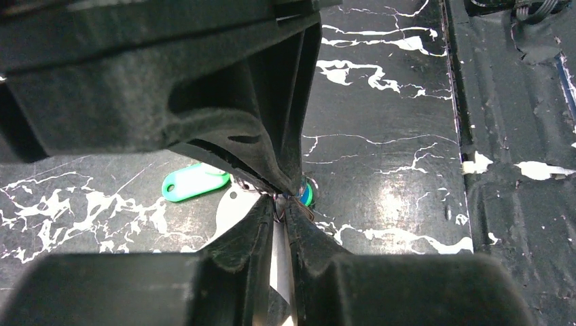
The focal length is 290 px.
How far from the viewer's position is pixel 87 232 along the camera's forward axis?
0.196 metres

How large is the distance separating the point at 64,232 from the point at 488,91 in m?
0.307

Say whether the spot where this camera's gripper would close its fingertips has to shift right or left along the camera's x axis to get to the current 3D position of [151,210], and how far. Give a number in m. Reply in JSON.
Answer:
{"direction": "left", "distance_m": 0.085}

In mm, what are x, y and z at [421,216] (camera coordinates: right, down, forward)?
(81, 30, 171)

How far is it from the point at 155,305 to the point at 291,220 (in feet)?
0.252

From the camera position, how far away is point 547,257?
15.7cm

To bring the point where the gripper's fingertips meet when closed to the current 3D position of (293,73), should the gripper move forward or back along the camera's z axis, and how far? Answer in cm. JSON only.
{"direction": "back", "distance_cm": 5.0}

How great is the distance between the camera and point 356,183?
184 mm

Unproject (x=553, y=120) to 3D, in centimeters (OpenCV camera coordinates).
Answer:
(17.4, -2.9, 18.6)

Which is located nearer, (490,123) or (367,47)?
(490,123)

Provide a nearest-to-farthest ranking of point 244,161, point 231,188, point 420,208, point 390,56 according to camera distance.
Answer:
point 244,161 → point 420,208 → point 231,188 → point 390,56

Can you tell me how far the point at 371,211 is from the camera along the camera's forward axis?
17.6cm

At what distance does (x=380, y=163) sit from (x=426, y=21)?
13.0 centimetres

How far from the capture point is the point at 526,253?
159 mm

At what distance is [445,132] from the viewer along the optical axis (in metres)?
0.190

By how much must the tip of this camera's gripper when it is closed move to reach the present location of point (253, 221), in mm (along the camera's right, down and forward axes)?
(-8, 2, -45)

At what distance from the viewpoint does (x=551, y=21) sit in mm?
213

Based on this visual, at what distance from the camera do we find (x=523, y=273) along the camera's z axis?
0.509 feet

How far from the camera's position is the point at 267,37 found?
0.064 meters

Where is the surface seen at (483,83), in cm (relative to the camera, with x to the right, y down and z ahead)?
(14.0, -5.7, 20.3)

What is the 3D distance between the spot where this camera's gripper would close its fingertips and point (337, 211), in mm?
48

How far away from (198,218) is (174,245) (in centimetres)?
2.2

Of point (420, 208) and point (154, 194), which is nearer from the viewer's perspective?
point (420, 208)

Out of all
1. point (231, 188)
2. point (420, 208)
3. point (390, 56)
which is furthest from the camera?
point (390, 56)

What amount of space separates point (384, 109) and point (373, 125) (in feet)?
0.050

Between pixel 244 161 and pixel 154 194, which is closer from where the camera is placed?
pixel 244 161

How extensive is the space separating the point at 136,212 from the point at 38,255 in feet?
0.233
